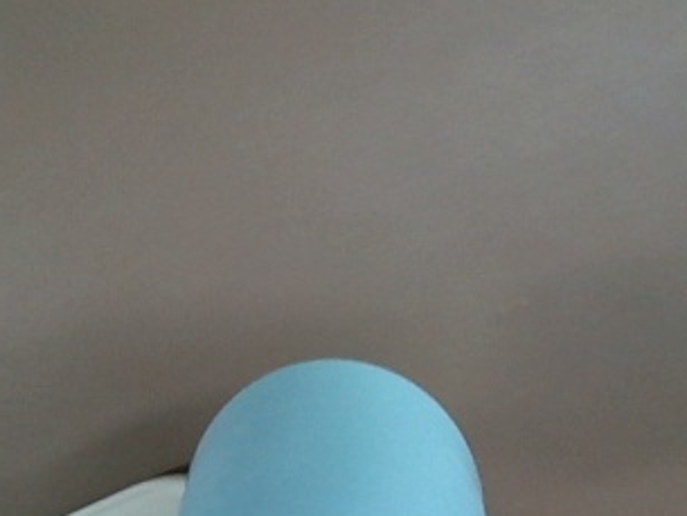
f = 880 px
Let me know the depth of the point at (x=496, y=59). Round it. 0.33 m.
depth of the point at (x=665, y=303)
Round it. 0.33 m.
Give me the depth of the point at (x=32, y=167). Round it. 0.32 m.
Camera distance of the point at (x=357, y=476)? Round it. 0.15 m.
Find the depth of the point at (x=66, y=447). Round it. 0.33 m.
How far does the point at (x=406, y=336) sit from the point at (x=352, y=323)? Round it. 0.02 m.
